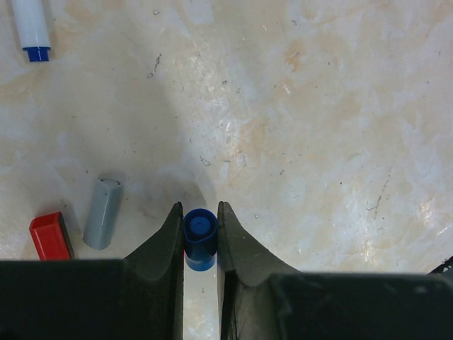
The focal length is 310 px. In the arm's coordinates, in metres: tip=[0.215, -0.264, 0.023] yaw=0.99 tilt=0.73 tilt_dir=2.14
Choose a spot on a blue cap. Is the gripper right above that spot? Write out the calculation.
Blue cap: at (199, 222)
Going straight down, the gripper lands at: (196, 202)
Error right in the image ≈ -0.010 m
Error up in the image ≈ 0.002 m
Image right, in the arm's axes = (cos(yaw), sin(yaw)) = (cos(0.99), sin(0.99)) = (0.549, 0.836)
Image up, in the arm's axes = (-sin(yaw), cos(yaw)) = (-0.836, 0.549)
Move = error right × image right + error up × image up = -0.010 × (0.549, 0.836) + 0.002 × (-0.836, 0.549) = (-0.007, -0.007) m
New position = tip + move = (0.215, -0.264) + (-0.007, -0.007) = (0.208, -0.271) m
Length of the move = √((-0.007)² + (-0.007)²) = 0.010 m
Lined up (within 0.02 m)? 0.010 < 0.02, so yes
